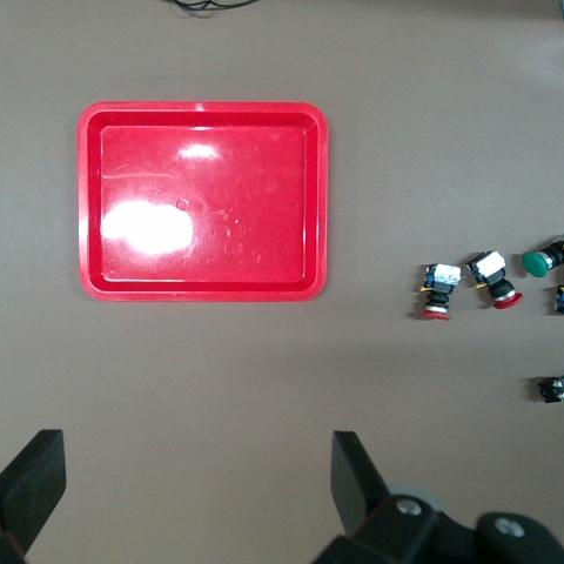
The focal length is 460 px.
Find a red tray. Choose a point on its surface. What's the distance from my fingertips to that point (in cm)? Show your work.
Where the fingertips would meet: at (198, 459), depth ≈ 16.4 cm
Red tray: at (203, 194), depth ≈ 63.4 cm
Forward = object depth − fingertip depth = 63.4 − 16.4 = 47.0 cm
Right of the fingertips ≈ -2.2 cm
Down from the fingertips ≈ -19.1 cm
Distance = √(forward² + right² + down²) = √(47.0² + (-2.2)² + (-19.1)²) = 50.8 cm
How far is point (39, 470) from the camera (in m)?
0.131
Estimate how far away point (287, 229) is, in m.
0.640
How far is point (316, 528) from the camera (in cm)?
66.4
